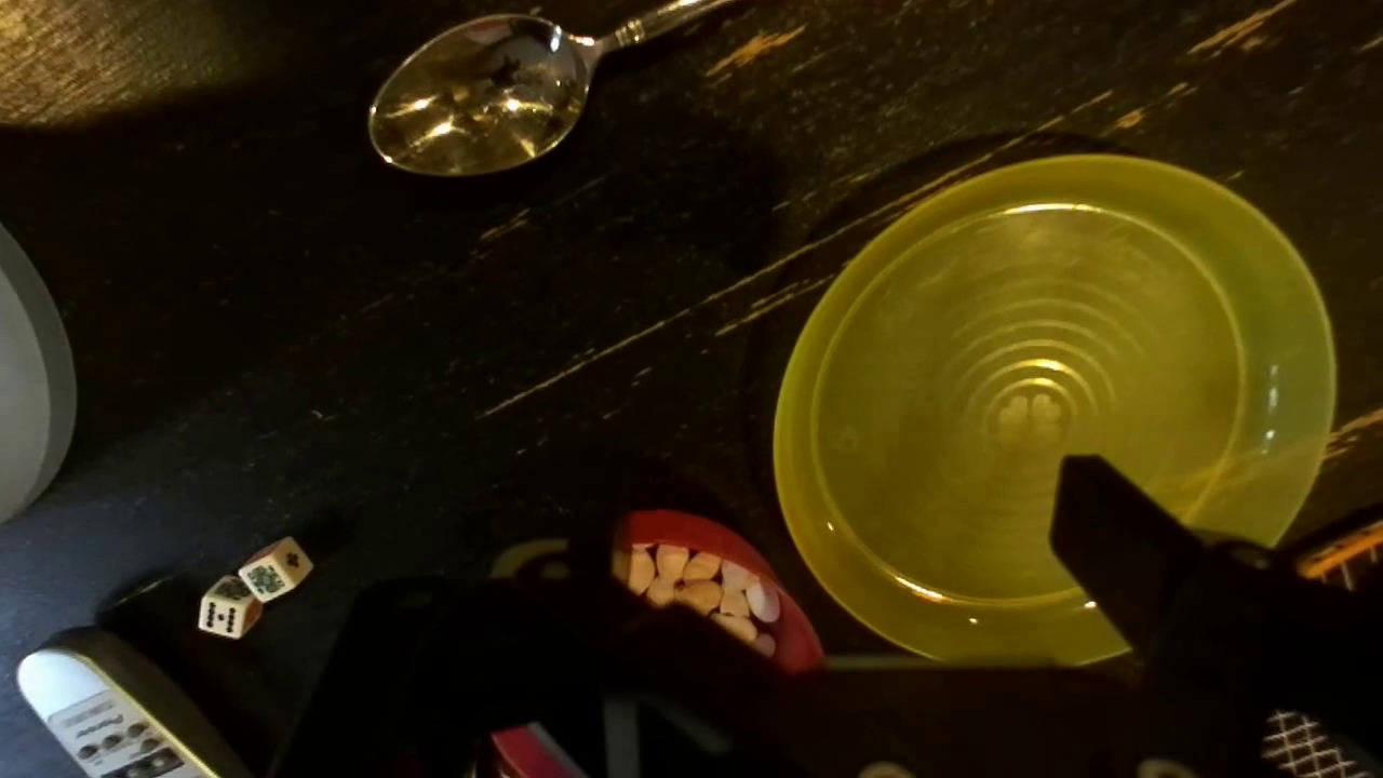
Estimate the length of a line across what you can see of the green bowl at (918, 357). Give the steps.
Real size: about 18.7 cm
Opposite edges: (816, 577), (1283, 235)
Apparent size = sqrt((1283 - 816)^2 + (577 - 235)^2) = 579 px
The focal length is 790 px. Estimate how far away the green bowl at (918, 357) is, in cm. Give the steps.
Distance = focal length * real size / apparent size = 790 * 18.7 / 579 = 25.5 cm
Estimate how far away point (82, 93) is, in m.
0.258
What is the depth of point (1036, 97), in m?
0.248
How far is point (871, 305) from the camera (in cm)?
26.8
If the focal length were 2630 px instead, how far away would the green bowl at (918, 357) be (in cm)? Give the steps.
Distance = focal length * real size / apparent size = 2630 * 18.7 / 579 = 84.9 cm
